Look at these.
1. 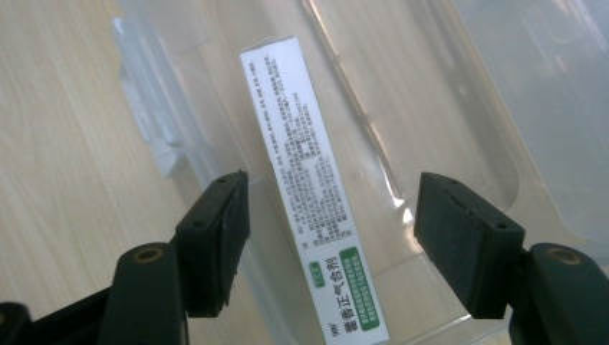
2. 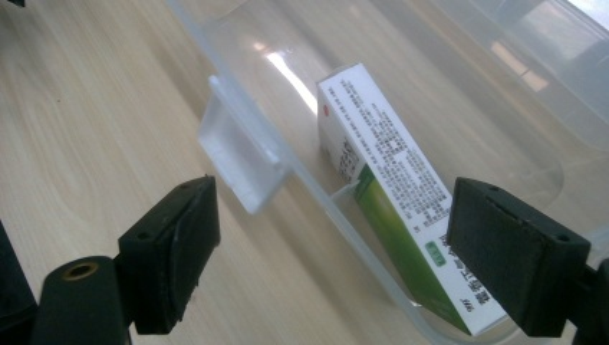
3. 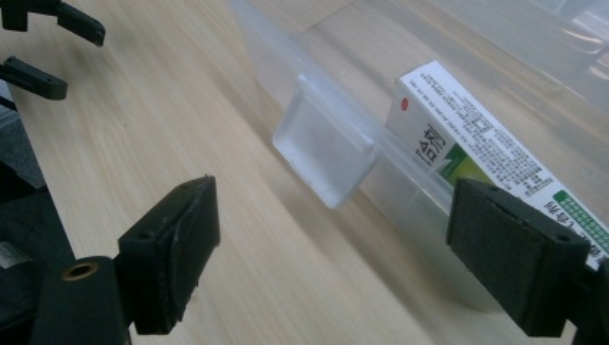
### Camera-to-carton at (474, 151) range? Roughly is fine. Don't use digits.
one hundred fifty-eight millimetres

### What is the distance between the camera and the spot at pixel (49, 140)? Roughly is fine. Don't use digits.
three hundred five millimetres

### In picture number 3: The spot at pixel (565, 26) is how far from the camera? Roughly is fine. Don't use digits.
three hundred seven millimetres

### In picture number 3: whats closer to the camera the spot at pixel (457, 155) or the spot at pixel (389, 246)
the spot at pixel (457, 155)

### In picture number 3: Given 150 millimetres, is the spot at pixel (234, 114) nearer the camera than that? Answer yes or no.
no

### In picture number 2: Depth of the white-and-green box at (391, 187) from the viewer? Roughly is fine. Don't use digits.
one hundred fifty-two millimetres

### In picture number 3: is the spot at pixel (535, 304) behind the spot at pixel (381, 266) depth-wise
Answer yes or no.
no

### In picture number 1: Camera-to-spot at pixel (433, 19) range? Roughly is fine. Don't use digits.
two hundred thirty-five millimetres

